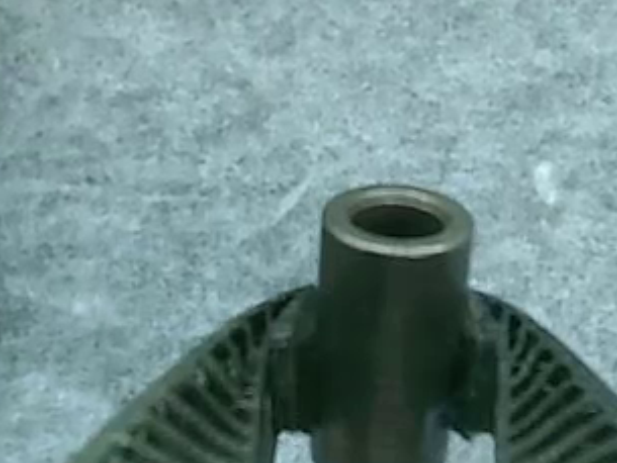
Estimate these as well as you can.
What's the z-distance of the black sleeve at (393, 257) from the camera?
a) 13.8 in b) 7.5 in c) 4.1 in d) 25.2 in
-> c
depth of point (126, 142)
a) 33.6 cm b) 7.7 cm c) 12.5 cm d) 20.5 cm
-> d
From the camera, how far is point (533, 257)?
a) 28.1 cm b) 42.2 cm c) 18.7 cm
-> c
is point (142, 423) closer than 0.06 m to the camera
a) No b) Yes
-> a
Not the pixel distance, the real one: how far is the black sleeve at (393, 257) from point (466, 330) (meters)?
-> 0.018 m.
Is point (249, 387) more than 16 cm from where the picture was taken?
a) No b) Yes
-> a
